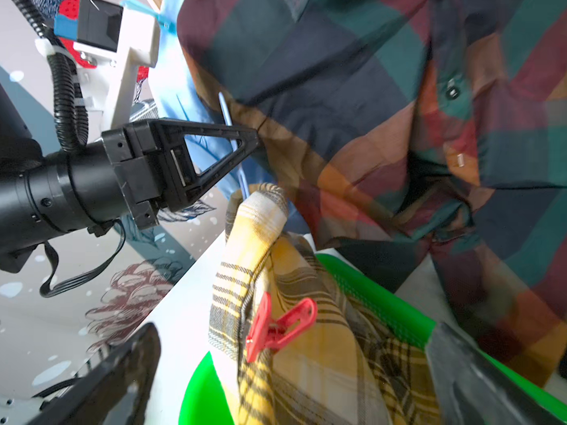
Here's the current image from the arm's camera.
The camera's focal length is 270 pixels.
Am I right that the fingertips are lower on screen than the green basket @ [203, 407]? no
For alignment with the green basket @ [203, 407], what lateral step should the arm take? 11.2 centimeters left
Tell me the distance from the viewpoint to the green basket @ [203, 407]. 33.7 centimeters
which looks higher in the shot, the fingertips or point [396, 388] the fingertips
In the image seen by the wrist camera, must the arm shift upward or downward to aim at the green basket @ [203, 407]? down
